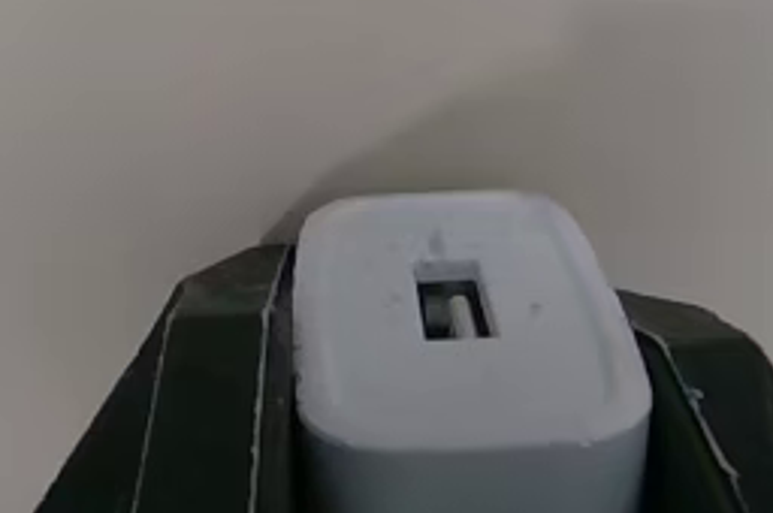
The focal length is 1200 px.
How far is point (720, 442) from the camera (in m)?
0.070
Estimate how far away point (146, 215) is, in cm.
10.8
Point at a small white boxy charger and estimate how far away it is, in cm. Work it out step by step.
Location: (472, 396)
Edge pixels: (309, 490), (638, 490)
Size in the image = 638 - 309 = 329 px
Real size ~ 2.0 cm
Distance = focal length * real size / size in the image = 1200 * 2.0 / 329 = 7.3 cm
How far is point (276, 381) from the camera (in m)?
0.075
